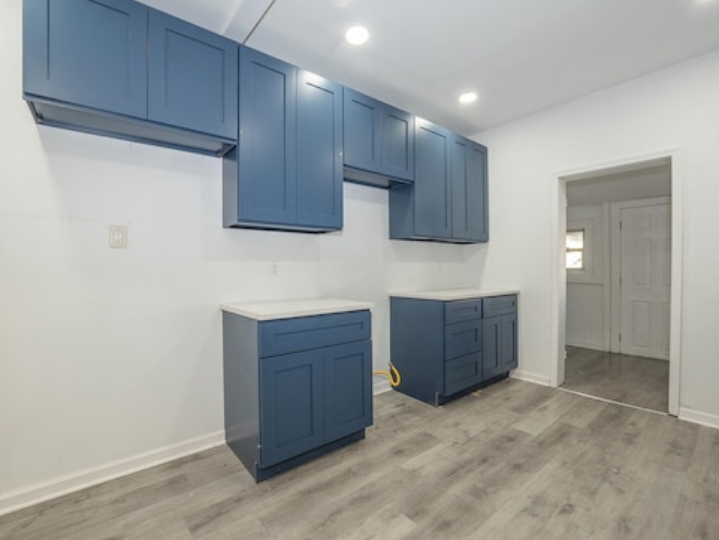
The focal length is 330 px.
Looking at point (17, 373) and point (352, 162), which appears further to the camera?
point (352, 162)

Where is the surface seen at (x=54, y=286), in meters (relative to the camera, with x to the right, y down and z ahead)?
(-1.59, 0.09, 1.69)

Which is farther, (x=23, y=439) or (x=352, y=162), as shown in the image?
(x=352, y=162)

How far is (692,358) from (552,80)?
238 cm

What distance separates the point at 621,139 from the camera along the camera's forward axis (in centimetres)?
286

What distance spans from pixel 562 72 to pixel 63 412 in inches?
157

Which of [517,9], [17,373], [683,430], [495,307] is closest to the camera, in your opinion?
[17,373]

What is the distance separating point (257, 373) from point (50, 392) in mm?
1063

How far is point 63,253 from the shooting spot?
5.62 ft

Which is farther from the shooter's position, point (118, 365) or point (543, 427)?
point (543, 427)

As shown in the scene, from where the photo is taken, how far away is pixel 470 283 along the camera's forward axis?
393 centimetres

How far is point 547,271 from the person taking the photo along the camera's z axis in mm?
3304

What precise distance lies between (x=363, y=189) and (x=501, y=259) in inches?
68.1

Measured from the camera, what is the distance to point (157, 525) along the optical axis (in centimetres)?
148

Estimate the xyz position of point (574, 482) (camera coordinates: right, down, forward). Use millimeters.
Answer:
(1153, 1145, 1818)

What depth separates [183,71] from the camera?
1781mm

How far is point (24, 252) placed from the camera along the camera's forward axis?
1.62 meters

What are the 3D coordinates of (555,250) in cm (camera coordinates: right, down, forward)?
(185, -18, 324)

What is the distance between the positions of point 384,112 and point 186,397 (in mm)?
2531

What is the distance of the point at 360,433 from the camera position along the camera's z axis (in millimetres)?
2237

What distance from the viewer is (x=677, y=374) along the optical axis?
2575 millimetres

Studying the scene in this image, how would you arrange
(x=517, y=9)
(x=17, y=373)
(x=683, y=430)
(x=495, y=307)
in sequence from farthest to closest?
(x=495, y=307) > (x=683, y=430) > (x=517, y=9) > (x=17, y=373)

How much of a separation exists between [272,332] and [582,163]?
3.05 meters
